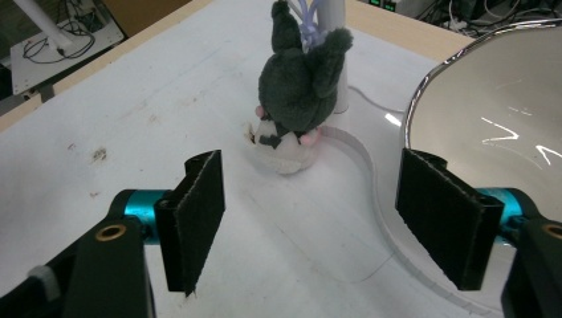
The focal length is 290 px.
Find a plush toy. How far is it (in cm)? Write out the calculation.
Location: (298, 77)
Edge pixels: (258, 80), (335, 100)
Apparent size = sqrt((335 - 258)^2 + (100 - 80)^2) = 80 px
Physical size ≈ 5.8 cm
Depth = focal length * physical size / apparent size = 290 * 5.8 / 80 = 21.0 cm
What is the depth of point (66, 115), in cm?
39.0
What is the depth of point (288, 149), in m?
0.23
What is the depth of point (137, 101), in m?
0.38
